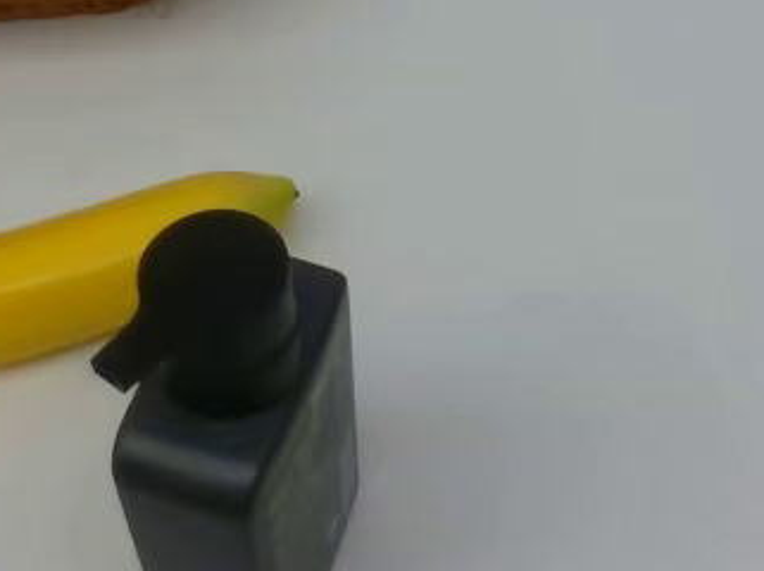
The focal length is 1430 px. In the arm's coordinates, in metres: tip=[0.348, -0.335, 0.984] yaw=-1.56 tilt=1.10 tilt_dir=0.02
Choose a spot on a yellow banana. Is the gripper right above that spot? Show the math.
Yellow banana: at (36, 289)
Where the gripper would land: below the image
Gap right in the image ~ -0.113 m
Gap up in the image ~ 0.190 m
Image right, in the arm's axes = (cos(yaw), sin(yaw)) = (cos(-1.56), sin(-1.56)) = (0.011, -1.000)
Image up, in the arm's axes = (-sin(yaw), cos(yaw)) = (1.000, 0.011)
Move = gap right * image right + gap up * image up = -0.113 * (0.011, -1.000) + 0.190 * (1.000, 0.011) = (0.189, 0.115) m
New position = tip + move = (0.348, -0.335) + (0.189, 0.115) = (0.537, -0.220) m
Distance to move = sqrt(0.189**2 + 0.115**2) = 0.221 m
Lined up (within 0.02 m)? 0.221 >= 0.02, so no
